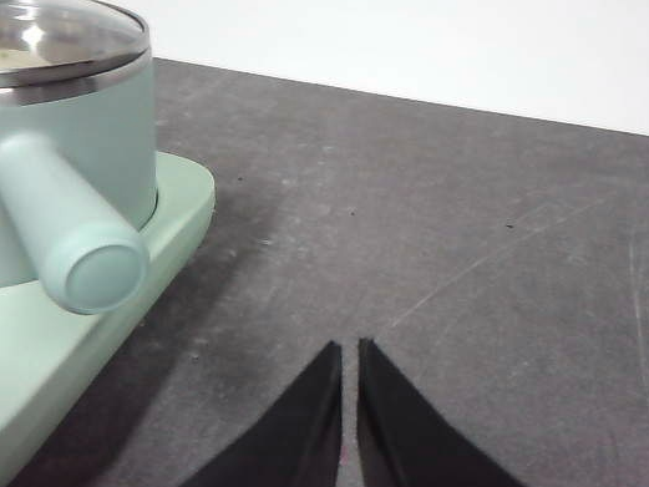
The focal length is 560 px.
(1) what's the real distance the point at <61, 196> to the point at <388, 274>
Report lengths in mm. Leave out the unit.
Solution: 233
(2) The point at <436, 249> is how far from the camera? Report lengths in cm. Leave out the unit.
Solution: 41
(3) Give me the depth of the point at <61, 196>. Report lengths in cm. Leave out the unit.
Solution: 19
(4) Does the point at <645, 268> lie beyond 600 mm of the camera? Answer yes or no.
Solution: No
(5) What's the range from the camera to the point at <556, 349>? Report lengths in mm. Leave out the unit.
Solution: 331
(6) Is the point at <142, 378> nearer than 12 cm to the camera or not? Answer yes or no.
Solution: No
